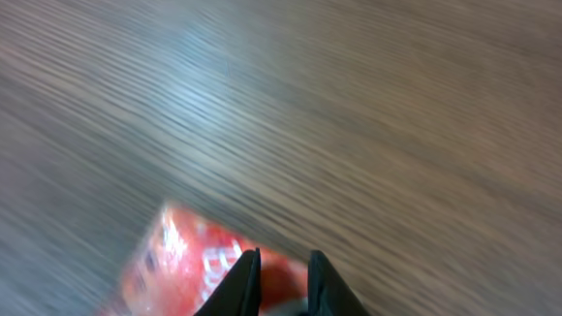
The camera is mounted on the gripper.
the red packet from gripper fingertips: 5.0 centimetres.
